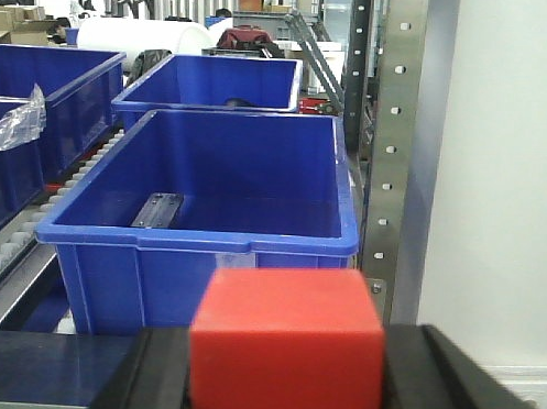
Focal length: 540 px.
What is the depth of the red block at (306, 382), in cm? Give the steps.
Physical span ≈ 3.1 cm
Endpoints: (190, 382), (381, 382)
Apparent span = 381 − 190 = 191 px
Depth = focal length × physical span ÷ apparent span = 540 × 3.1 ÷ 191 = 8.8 cm
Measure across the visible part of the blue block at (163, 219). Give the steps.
Physical span ≈ 40.7 cm
Endpoints: (59, 258), (344, 154)
Apparent span = √((344 − 59)² + (258 − 154)²) = 303 px
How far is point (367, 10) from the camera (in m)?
1.215
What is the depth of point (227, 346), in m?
0.084
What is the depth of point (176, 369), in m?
0.090
